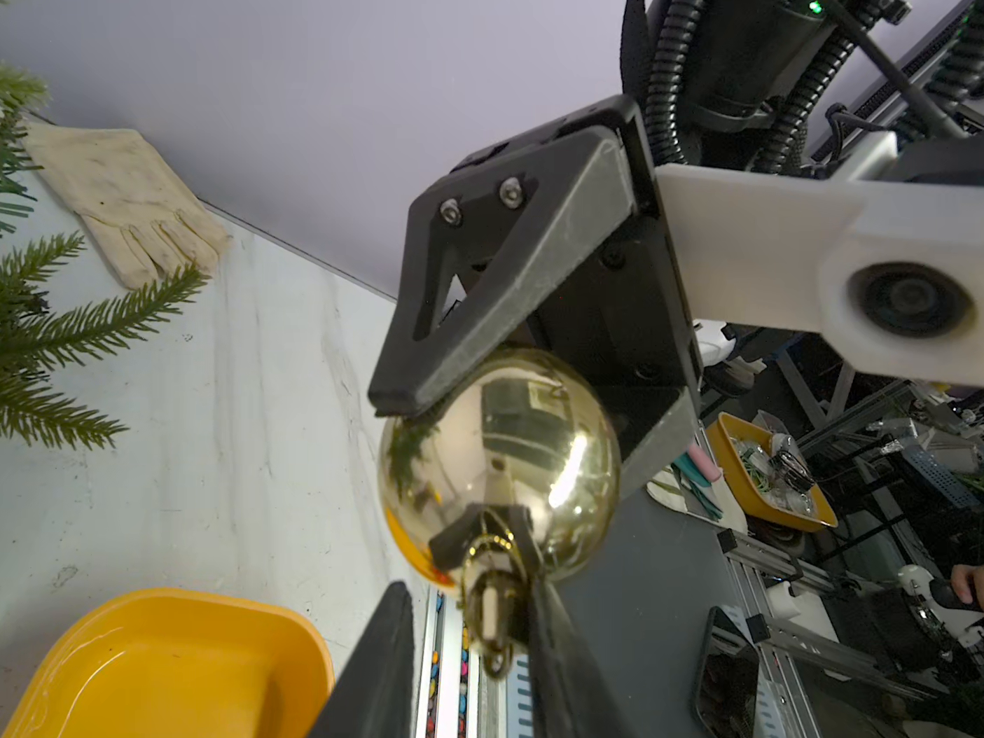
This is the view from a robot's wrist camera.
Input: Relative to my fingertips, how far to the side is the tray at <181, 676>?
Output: About 205 mm to the left, I think.
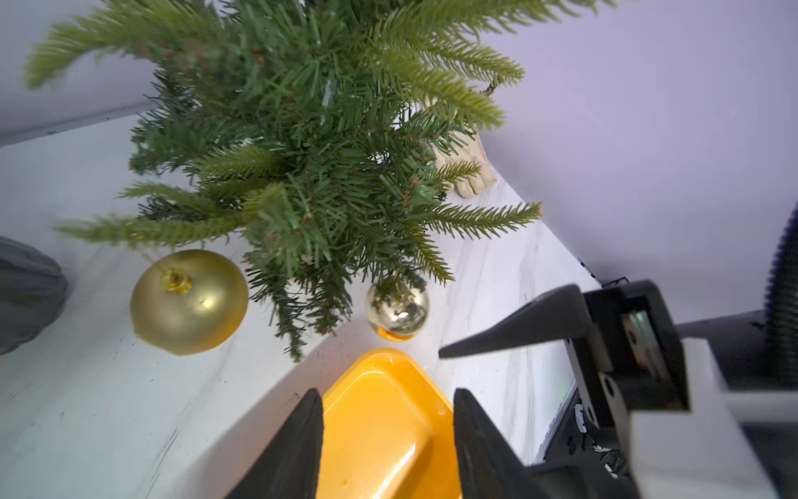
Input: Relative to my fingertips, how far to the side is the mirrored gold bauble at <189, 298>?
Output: About 107 mm to the left, I think.
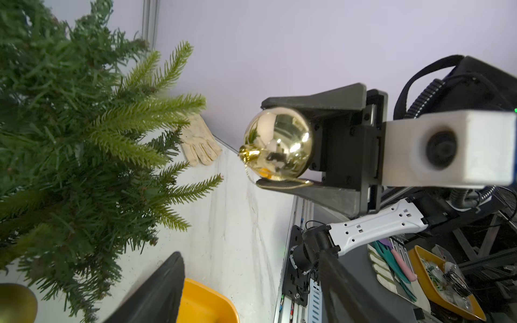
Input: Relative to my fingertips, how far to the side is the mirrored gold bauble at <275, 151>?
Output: About 15 mm to the right, I think.
